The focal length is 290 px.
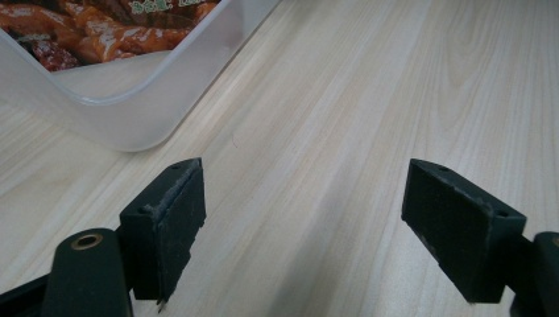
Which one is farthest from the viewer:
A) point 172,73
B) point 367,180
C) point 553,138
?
point 553,138

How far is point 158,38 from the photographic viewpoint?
7.19 inches

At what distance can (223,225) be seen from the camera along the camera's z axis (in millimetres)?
141

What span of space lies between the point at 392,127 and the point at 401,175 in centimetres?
3.3

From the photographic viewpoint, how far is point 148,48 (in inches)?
7.36

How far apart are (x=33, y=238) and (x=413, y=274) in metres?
0.178

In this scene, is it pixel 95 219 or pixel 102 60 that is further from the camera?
pixel 102 60

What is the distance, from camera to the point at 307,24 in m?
0.227

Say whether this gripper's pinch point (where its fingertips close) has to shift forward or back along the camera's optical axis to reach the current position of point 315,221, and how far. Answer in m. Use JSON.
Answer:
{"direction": "forward", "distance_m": 0.031}

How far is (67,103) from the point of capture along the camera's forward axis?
0.112m

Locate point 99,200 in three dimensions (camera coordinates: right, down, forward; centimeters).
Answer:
(-9.1, 2.1, 14.4)

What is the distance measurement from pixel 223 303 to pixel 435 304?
9.4 centimetres

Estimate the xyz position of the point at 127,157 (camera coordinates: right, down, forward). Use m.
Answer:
(-0.084, 0.000, 0.157)

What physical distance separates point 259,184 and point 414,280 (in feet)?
0.288

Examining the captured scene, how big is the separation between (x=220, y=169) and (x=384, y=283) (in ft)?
0.323

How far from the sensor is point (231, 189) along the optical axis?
0.151 m

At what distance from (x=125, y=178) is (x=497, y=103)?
238 mm

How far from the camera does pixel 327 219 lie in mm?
145

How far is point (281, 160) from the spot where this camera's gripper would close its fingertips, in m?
0.049

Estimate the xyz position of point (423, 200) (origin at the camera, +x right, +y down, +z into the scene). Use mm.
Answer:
(39, 11, 76)

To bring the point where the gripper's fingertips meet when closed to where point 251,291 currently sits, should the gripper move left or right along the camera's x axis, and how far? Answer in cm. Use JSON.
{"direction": "left", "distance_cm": 2.2}

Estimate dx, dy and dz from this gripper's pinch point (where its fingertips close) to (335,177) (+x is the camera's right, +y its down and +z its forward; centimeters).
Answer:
(2.1, 0.3, 4.4)

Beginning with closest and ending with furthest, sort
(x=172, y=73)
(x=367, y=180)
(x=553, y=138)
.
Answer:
(x=172, y=73) → (x=367, y=180) → (x=553, y=138)

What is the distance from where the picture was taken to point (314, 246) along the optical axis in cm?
13.8

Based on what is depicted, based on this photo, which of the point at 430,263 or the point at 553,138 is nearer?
the point at 430,263

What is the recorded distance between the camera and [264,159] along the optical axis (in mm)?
161

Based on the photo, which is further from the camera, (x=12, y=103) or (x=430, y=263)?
(x=12, y=103)
